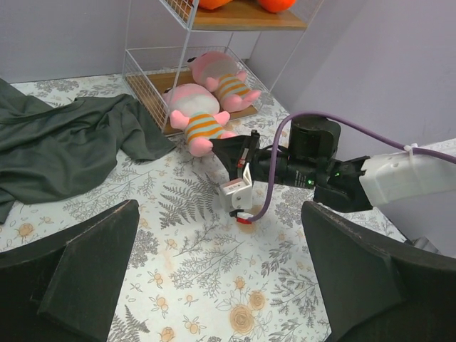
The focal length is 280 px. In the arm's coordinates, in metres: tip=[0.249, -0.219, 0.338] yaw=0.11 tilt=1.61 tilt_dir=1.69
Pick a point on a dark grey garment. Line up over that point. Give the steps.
Dark grey garment: pixel (59, 151)
Where the gripper would land: (134, 334)
Offset right in the picture ≈ -0.178 m
Offset up in the picture ≈ 0.243 m
Picture right, in the arm's axes = (cos(yaw), sin(yaw)) = (cos(0.11), sin(0.11)) = (0.994, 0.110)
Picture up, in the arm's axes = (-sin(yaw), cos(yaw)) = (-0.110, 0.994)
Move = offset right · picture right + offset up · picture up = -0.178 · (0.994, 0.110) + 0.243 · (-0.110, 0.994) = (-0.204, 0.222) m
New position = tip + move = (0.249, -0.219) + (-0.204, 0.222) = (0.045, 0.003) m
Distance to move = √((-0.204)² + 0.222²) = 0.301 m
Lined up before moving (within 0.02 m)? 0.301 ≥ 0.02, so no
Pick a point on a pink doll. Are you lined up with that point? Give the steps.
Pink doll: pixel (195, 115)
Where the gripper would land: (134, 334)
Offset right in the picture ≈ 0.028 m
Offset up in the picture ≈ 0.362 m
Picture right, in the arm's axes = (cos(yaw), sin(yaw)) = (cos(0.11), sin(0.11)) = (0.994, 0.110)
Picture up, in the arm's axes = (-sin(yaw), cos(yaw)) = (-0.110, 0.994)
Move = offset right · picture right + offset up · picture up = 0.028 · (0.994, 0.110) + 0.362 · (-0.110, 0.994) = (-0.012, 0.363) m
New position = tip + move = (0.249, -0.219) + (-0.012, 0.363) = (0.237, 0.144) m
Distance to move = √((-0.012)² + 0.363²) = 0.363 m
Lined up (within 0.02 m)? 0.363 ≥ 0.02, so no
